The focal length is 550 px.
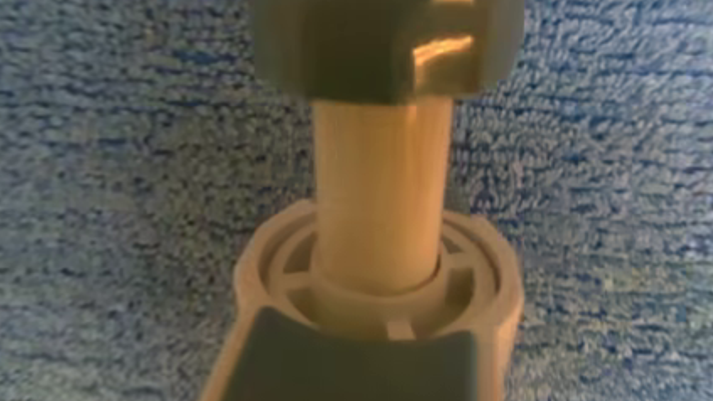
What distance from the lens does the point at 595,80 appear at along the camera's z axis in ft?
0.29

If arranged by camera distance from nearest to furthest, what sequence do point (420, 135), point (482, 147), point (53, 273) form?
point (420, 135) < point (482, 147) < point (53, 273)

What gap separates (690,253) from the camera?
0.327 feet

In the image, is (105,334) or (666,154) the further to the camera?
(105,334)

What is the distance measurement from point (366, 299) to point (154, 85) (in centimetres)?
5.4

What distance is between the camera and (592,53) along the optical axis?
87 mm

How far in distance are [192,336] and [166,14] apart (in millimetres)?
67

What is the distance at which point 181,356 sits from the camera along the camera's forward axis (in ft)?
0.40

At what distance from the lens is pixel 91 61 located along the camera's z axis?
96 millimetres

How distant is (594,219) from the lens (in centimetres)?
9.9

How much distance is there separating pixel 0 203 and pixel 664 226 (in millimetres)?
129

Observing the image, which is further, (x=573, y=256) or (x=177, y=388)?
(x=177, y=388)

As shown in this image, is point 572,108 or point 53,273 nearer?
point 572,108

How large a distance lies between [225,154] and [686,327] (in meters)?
0.10

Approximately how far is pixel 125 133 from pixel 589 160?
8.4 centimetres

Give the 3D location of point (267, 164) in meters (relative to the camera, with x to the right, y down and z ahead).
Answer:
(-0.017, -0.007, 0.101)

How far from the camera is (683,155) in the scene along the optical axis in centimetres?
9.2

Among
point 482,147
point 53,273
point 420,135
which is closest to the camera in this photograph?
point 420,135

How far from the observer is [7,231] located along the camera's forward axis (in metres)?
0.11

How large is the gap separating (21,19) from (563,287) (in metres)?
0.11

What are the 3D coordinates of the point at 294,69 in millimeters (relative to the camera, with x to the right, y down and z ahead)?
(-8, -17, 69)

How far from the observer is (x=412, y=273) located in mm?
81

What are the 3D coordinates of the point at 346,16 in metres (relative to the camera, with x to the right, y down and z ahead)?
(-0.001, -0.022, 0.065)
